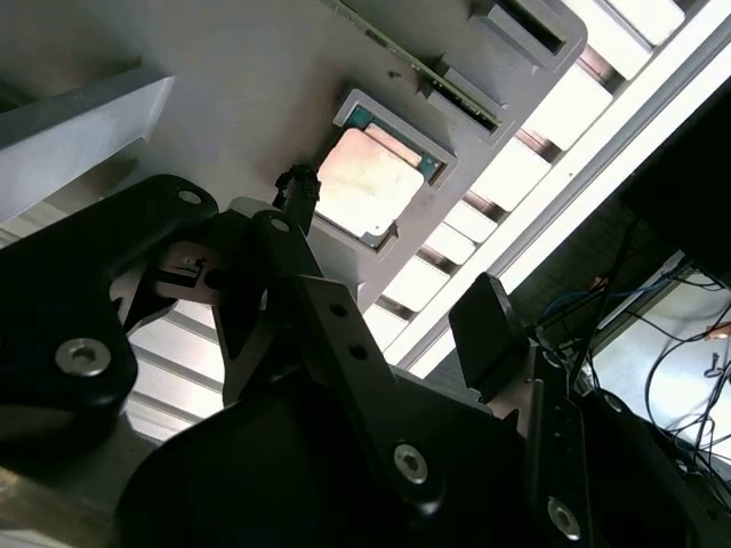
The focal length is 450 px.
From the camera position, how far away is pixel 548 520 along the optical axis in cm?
6.7

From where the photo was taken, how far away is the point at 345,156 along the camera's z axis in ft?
0.656

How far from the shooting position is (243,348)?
4.13 inches

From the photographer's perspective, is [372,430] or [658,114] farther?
[658,114]

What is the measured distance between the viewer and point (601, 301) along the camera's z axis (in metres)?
1.082

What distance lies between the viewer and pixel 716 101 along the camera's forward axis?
1.007 m

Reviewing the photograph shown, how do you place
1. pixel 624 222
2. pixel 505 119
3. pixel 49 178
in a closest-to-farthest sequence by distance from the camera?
pixel 49 178 < pixel 505 119 < pixel 624 222

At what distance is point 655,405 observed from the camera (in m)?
1.357

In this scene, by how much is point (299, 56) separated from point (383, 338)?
16.7 cm

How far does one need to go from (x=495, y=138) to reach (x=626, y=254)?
3.872 feet

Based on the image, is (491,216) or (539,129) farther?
(491,216)

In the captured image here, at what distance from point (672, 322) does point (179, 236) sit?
1.375 meters

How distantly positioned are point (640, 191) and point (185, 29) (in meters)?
1.164

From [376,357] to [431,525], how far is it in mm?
29

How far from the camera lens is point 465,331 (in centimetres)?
14.8

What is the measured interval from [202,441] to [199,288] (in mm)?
49

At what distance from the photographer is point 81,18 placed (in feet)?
0.605

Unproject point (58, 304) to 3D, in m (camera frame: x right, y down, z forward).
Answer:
(-0.046, 0.005, 0.067)

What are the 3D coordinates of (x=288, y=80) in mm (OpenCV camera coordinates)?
(-33, -83, 197)

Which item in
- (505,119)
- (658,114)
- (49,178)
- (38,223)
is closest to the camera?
(49,178)

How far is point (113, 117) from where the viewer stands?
0.532 feet

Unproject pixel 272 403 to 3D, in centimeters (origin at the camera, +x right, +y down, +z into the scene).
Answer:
(-1.5, 2.1, 7.3)

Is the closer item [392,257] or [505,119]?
[505,119]
